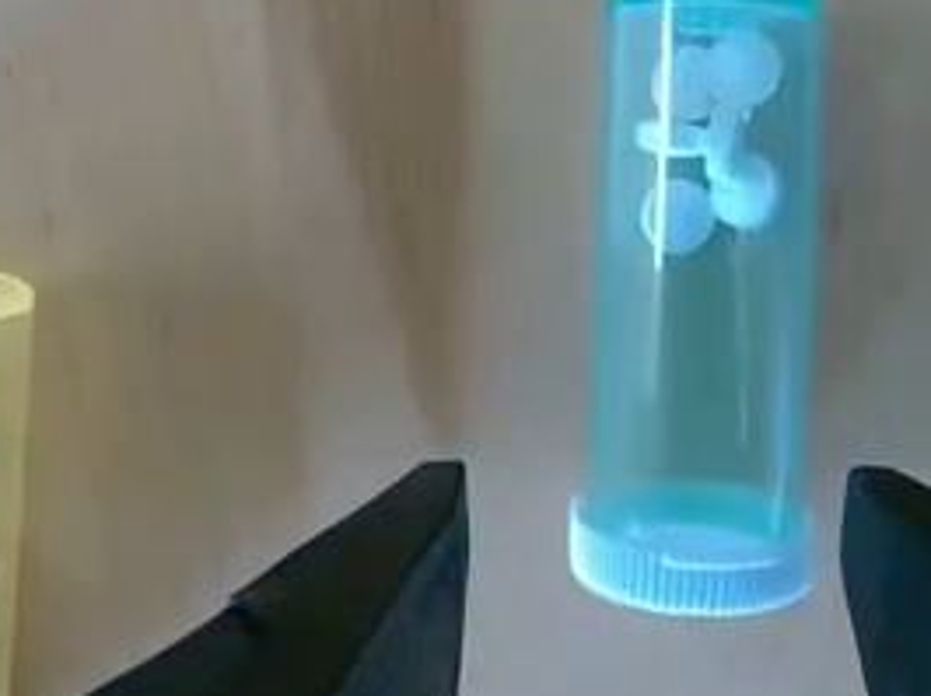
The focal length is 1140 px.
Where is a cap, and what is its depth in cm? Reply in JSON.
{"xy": [694, 561], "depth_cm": 10.9}
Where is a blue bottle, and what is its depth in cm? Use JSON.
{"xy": [705, 341], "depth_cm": 10.9}
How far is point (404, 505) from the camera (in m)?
0.093
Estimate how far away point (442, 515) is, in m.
0.091
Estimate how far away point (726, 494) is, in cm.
11.1
